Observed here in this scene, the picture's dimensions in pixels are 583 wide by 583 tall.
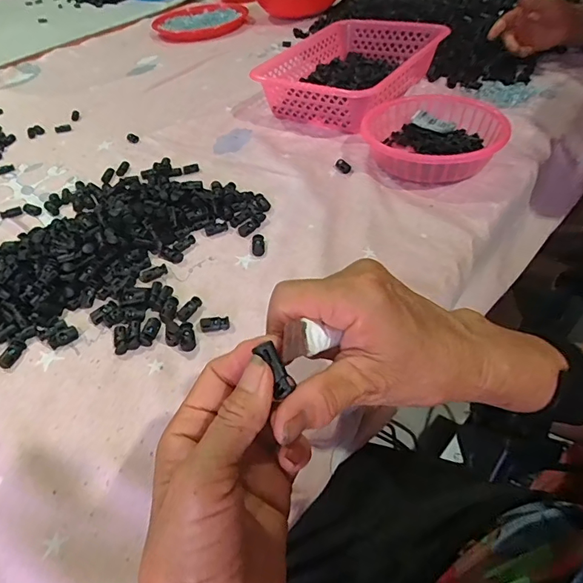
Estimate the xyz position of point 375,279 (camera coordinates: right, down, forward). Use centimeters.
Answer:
(4.3, -0.8, 24.2)

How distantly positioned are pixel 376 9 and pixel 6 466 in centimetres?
95.5

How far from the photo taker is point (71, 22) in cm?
125.0

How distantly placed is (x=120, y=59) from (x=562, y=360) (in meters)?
1.021

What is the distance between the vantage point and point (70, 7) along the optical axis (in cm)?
129.4

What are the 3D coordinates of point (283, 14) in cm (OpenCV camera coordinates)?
(-1.9, -66.7, 101.2)

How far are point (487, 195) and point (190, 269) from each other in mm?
348

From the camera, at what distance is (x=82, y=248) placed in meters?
0.457

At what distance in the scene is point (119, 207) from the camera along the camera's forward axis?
0.497 meters

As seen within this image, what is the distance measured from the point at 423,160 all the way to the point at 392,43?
37.7 centimetres

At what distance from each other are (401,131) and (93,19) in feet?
3.827

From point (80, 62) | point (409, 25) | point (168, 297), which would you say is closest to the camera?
point (168, 297)

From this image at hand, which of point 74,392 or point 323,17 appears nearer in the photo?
point 74,392

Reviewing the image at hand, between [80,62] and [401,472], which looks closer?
[401,472]

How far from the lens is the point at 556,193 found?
0.616 meters

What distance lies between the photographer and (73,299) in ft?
1.434

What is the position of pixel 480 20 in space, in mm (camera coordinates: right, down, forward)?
(359, -520, 850)

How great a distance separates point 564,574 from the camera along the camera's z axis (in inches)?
10.46

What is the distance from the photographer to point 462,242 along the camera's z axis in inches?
18.61

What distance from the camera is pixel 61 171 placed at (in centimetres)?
62.3

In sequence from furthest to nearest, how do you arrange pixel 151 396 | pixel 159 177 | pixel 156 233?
pixel 159 177
pixel 156 233
pixel 151 396

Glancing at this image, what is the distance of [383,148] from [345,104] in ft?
0.379

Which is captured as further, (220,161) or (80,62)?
(80,62)
